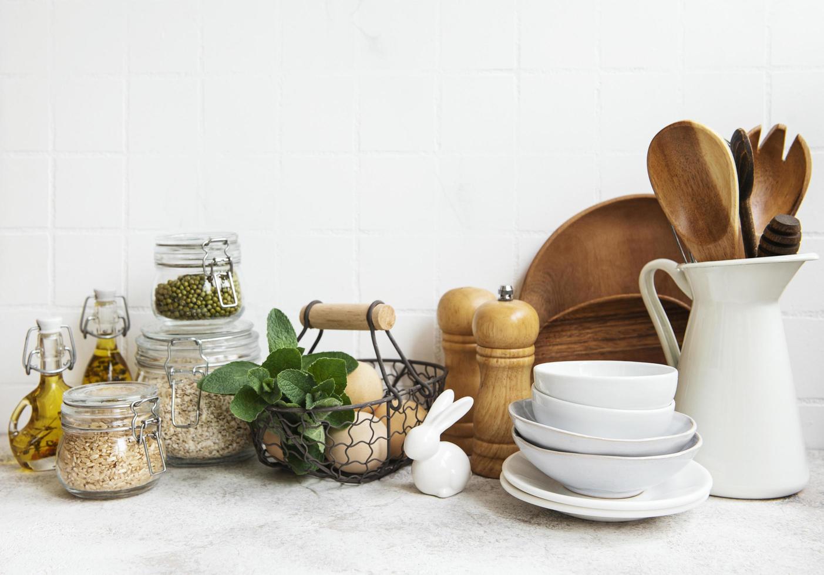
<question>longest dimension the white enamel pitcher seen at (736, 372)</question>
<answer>It comes to about 22.1 cm.</answer>
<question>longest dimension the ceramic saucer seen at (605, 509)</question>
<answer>It comes to about 17.3 cm.</answer>
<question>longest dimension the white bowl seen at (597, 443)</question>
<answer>It comes to about 14.5 cm.</answer>
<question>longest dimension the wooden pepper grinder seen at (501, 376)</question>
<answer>It comes to about 18.4 cm.</answer>
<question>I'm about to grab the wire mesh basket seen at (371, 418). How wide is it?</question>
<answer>15.8 cm, roughly.</answer>
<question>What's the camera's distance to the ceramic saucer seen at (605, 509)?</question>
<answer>The camera is 82.3 cm from the ceramic saucer seen at (605, 509).</answer>
